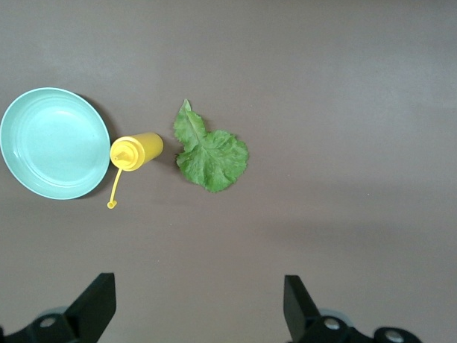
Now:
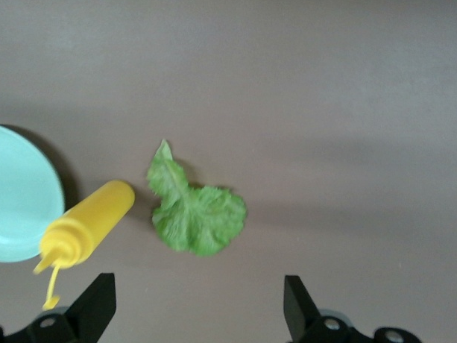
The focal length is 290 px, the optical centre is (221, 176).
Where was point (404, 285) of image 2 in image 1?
[372, 212]
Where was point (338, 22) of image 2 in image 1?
[308, 11]
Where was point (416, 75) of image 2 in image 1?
[365, 47]
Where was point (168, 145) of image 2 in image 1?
[189, 103]
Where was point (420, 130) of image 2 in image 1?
[372, 87]
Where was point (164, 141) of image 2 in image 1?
[186, 100]
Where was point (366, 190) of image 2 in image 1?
[337, 134]
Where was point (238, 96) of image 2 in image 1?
[240, 65]
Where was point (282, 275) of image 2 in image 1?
[278, 206]
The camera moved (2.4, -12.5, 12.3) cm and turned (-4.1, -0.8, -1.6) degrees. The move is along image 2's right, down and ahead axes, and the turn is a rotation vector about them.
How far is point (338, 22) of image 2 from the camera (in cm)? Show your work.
Match in image 1: (308, 11)
Lens distortion: small
With the camera's turn undone = (308, 11) rotated by (4.1, 0.8, 1.6) degrees = (322, -16)
Shift in y = -16 - 22 = -38 px
Pixels from centre = -16 - 176 = -192 px
Depth = (focal length * move down - pixels from centre * move ahead) / shift = (290 * (-12.5) - (-192) * 12.3) / (-38) = (-3625 - (-2361.6)) / (-38) = -1263.4 / (-38) = 33.2 cm
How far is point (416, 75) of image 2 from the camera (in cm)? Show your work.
Match in image 1: (365, 47)
Lens distortion: small
With the camera's turn undone = (365, 47) rotated by (4.1, 0.8, 1.6) degrees = (379, 25)
Shift in y = 25 - 75 = -50 px
Pixels from centre = 25 - 176 = -151 px
Depth = (focal length * move down - pixels from centre * move ahead) / shift = (290 * (-12.5) - (-151) * 12.3) / (-50) = (-3625 - (-1857.3)) / (-50) = -1767.7 / (-50) = 35.4 cm
